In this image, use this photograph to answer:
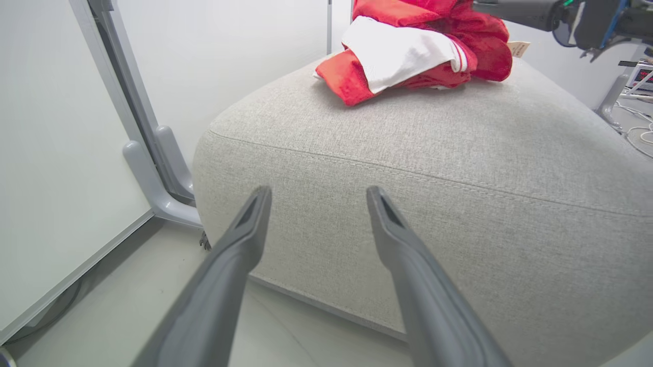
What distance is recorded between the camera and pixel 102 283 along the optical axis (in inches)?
19.40

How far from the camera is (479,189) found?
21.3 centimetres

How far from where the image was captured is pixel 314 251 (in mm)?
291

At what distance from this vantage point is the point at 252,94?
1.305 feet

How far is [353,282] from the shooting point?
0.294m

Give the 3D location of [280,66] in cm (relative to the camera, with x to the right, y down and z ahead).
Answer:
(-18.3, -43.1, 97.7)

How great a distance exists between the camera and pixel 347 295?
1.029ft

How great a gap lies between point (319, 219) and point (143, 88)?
0.490 metres

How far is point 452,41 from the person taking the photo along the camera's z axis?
0.280m

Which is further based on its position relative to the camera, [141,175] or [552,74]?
[552,74]

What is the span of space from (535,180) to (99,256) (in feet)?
2.297

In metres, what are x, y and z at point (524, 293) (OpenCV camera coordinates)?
(0.175, 0.105, 0.213)

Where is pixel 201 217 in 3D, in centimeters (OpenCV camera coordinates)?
(-18.8, 6.3, 37.1)

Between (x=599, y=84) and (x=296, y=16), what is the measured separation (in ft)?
4.388

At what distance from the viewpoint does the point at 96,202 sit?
45.1cm

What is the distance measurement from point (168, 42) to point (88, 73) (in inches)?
7.16

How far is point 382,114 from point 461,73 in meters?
0.110

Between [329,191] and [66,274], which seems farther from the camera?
[66,274]

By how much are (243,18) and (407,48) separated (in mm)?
646

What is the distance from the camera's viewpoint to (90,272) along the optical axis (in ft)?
1.682

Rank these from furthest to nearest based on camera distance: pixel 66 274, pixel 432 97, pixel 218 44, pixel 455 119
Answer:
pixel 218 44 > pixel 66 274 > pixel 432 97 > pixel 455 119

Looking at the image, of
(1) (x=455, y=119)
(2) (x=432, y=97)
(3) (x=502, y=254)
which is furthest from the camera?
(2) (x=432, y=97)

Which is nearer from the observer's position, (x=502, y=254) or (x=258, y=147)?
(x=502, y=254)
